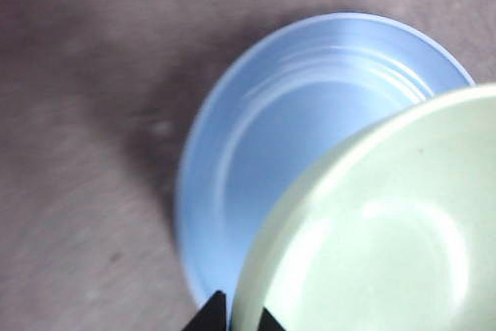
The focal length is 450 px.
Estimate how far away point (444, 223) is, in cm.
16.2
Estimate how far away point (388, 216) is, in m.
0.158
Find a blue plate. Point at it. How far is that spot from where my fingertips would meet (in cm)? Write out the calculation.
Where the fingertips would meet: at (237, 303), depth ≈ 12.3 cm
Blue plate: at (306, 126), depth ≈ 25.4 cm
Ahead = object depth − fingertip depth = 25.4 − 12.3 = 13.1 cm
Right of the fingertips ≈ 4.0 cm
Down from the fingertips ≈ -6.9 cm
Straight-line distance = √(ahead² + right² + down²) = √(13.1² + 4.0² + (-6.9)²) = 15.3 cm
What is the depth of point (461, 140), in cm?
13.9
